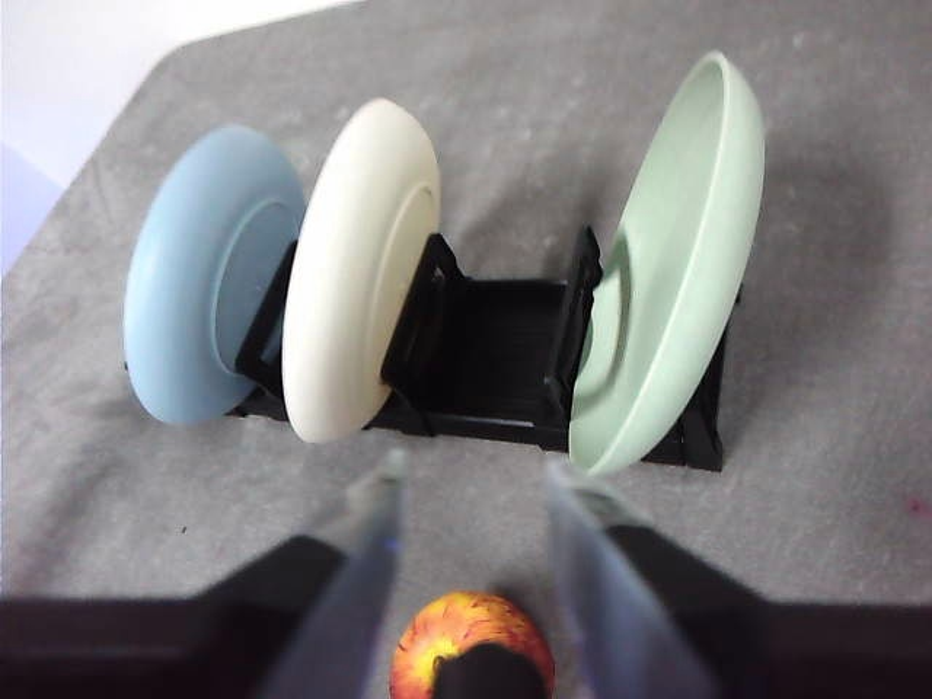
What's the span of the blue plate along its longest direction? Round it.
18 cm
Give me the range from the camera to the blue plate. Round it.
38 cm
